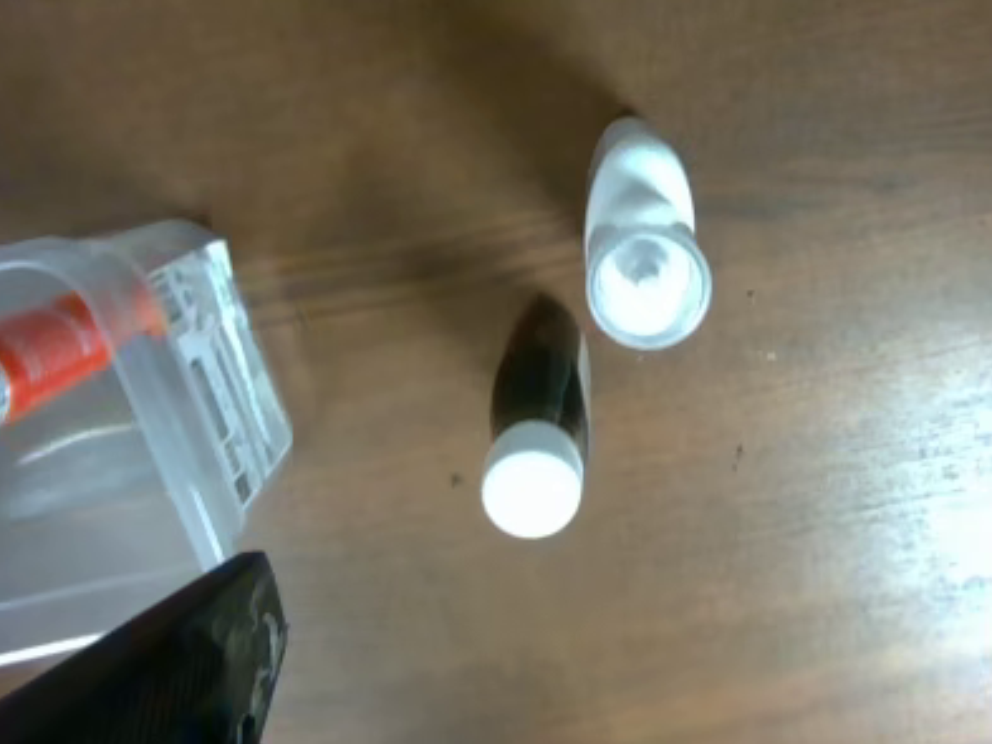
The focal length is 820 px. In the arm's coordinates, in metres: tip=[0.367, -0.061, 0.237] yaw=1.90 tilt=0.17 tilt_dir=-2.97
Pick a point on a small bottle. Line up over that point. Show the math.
Small bottle: pixel (533, 475)
Going straight down, the gripper lands at: (598, 294)
Error right in the picture ≈ -0.020 m
Error up in the picture ≈ -0.055 m
Picture right, in the arm's axes = (cos(yaw), sin(yaw)) = (cos(1.90), sin(1.90)) = (-0.323, 0.946)
Picture up, in the arm's axes = (-sin(yaw), cos(yaw)) = (-0.946, -0.323)
Move = error right · picture right + error up · picture up = -0.020 · (-0.323, 0.946) + (-0.055) · (-0.946, -0.323) = (0.058, -0.001) m
New position = tip + move = (0.367, -0.061) + (0.058, -0.001) = (0.425, -0.062) m
Length of the move = √(0.058² + (-0.001)²) = 0.058 m
Lined up to begin with (within 0.02 m)? 0.058 ≥ 0.02, so no
